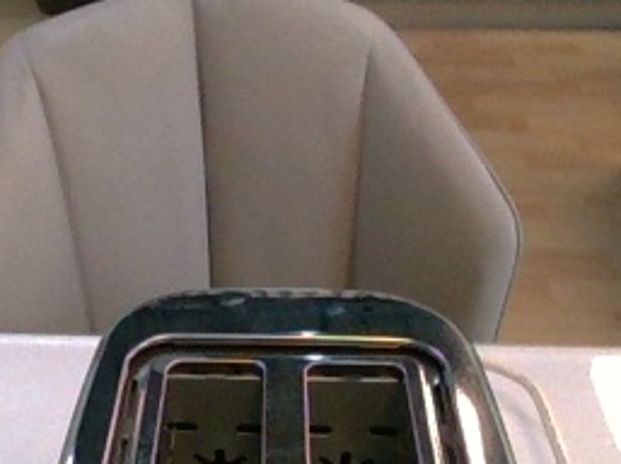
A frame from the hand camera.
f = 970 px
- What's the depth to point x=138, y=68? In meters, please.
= 0.866
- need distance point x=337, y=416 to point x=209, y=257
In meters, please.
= 0.549
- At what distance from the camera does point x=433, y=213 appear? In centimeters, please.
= 89.0
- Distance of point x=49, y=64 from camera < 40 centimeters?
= Nope
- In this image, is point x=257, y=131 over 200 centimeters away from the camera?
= Nope
